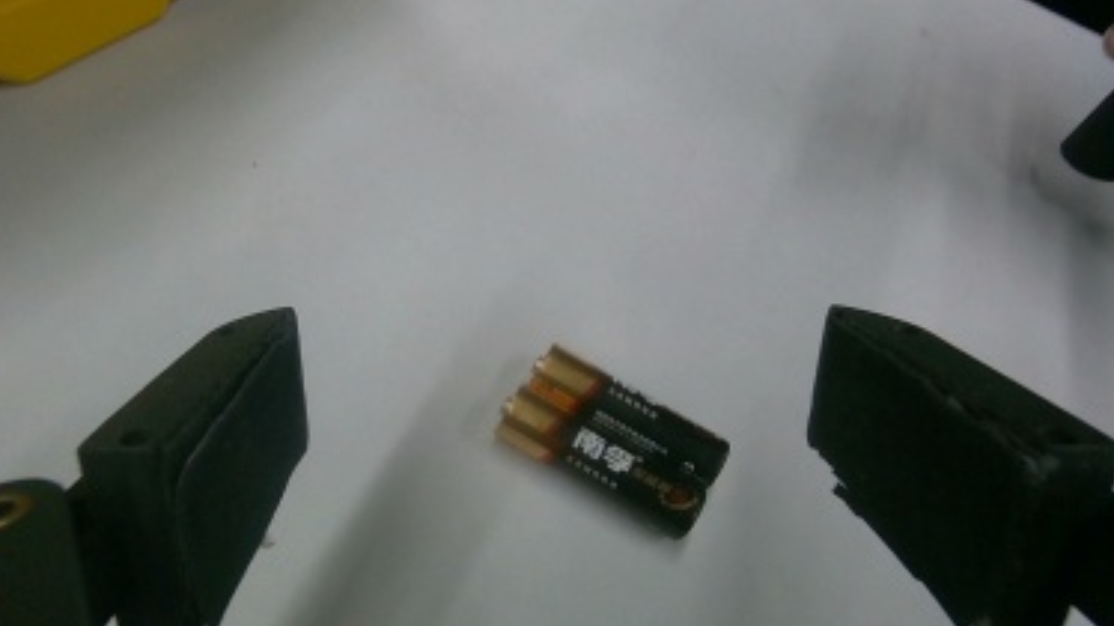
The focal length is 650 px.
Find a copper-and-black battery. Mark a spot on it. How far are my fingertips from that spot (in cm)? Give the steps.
Where the fingertips would meet: pixel (553, 341), depth ≈ 11.2 cm
Copper-and-black battery: pixel (585, 424), depth ≈ 15.0 cm
Forward = object depth − fingertip depth = 15.0 − 11.2 = 3.8 cm
Right of the fingertips ≈ 1.1 cm
Down from the fingertips ≈ 2.2 cm
Total distance = √(forward² + right² + down²) = √(3.8² + 1.1² + 2.2²) = 4.5 cm
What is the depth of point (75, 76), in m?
0.195
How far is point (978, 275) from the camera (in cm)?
21.9
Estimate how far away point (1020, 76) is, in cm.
29.6
